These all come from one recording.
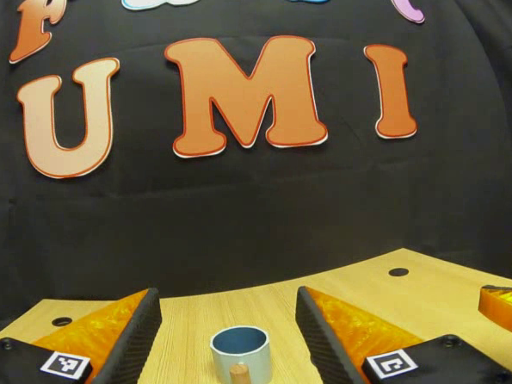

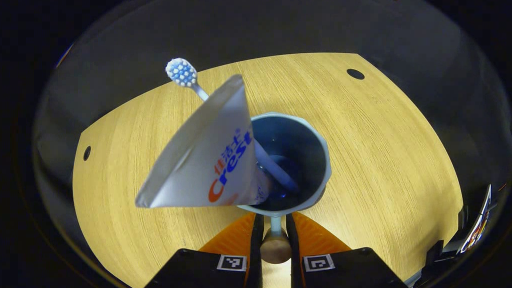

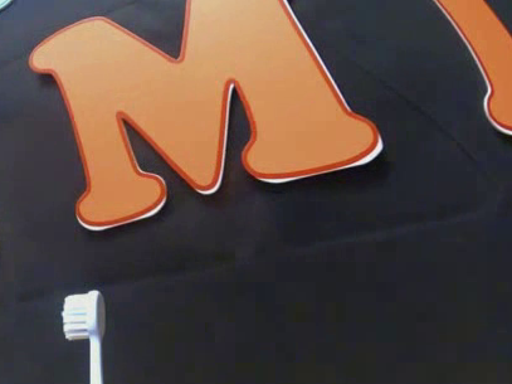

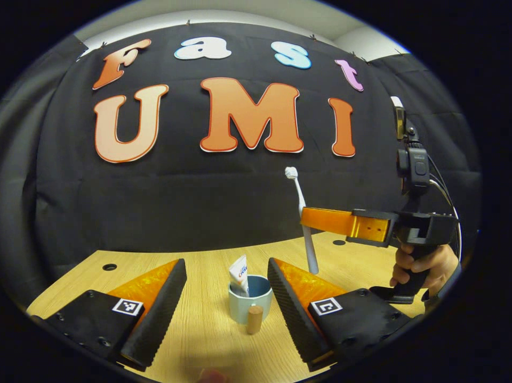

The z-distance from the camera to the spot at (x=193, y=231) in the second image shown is 8.2 inches.
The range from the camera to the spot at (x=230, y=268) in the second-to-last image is 17.9 inches.
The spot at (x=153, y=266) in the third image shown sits 18.3 inches from the camera.
